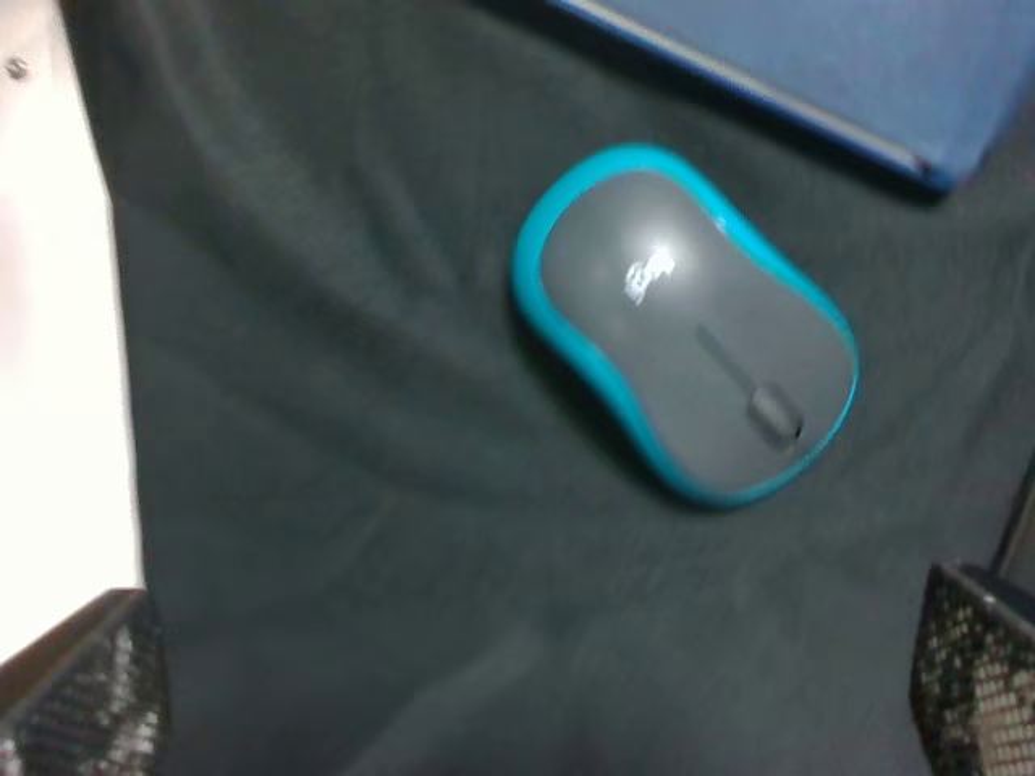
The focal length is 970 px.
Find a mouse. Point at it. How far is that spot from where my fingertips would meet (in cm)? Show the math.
Where the fingertips would meet: pixel (552, 643), depth ≈ 12.0 cm
Mouse: pixel (717, 354), depth ≈ 23.5 cm
Forward = object depth - fingertip depth = 23.5 - 12.0 = 11.5 cm
Right of the fingertips ≈ 4.4 cm
Down from the fingertips ≈ -4.0 cm
Distance = √(forward² + right² + down²) = √(11.5² + 4.4² + (-4.0)²) = 12.9 cm
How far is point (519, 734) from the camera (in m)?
0.273
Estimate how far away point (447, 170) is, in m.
0.262
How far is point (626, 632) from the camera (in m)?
0.270
